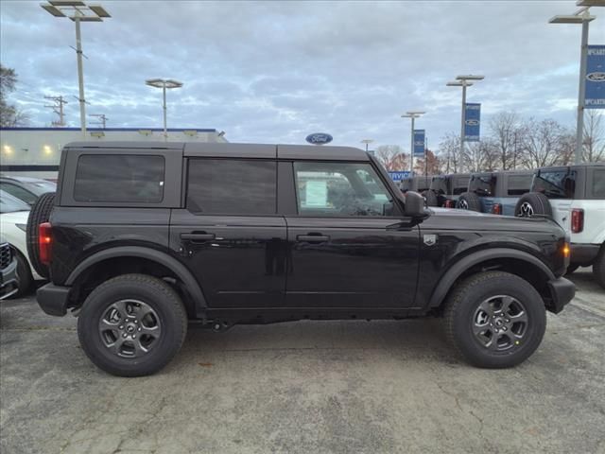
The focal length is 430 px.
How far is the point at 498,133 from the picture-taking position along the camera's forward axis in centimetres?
3197

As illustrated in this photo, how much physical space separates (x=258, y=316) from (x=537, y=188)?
233 inches

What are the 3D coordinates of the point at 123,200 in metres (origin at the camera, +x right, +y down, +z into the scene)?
(-1.46, -0.21, 3.50)

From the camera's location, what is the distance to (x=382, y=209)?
12.0 ft

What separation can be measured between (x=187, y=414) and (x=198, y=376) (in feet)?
1.88

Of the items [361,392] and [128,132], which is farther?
[128,132]

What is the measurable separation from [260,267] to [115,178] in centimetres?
139

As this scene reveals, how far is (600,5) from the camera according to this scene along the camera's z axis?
10.7m

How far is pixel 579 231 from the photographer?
623 centimetres

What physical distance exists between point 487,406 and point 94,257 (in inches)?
124

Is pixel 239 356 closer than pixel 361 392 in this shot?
No

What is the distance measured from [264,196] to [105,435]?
202cm

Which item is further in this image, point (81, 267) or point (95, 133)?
point (95, 133)

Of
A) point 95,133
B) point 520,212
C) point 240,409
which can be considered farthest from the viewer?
point 95,133

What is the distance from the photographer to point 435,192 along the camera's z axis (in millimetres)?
13656

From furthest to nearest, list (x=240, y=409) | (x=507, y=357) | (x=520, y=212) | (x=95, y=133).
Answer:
(x=95, y=133) > (x=520, y=212) > (x=507, y=357) > (x=240, y=409)

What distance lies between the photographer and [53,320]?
4.93 metres

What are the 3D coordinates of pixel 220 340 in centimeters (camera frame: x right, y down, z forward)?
(-83, 116, 437)

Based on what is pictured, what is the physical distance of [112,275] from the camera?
3.73 m

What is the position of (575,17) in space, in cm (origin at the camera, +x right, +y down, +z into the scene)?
(738, -566, 1162)

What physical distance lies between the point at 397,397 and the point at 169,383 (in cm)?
179

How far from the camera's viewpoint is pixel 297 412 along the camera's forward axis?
118 inches

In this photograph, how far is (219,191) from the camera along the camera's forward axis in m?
3.56
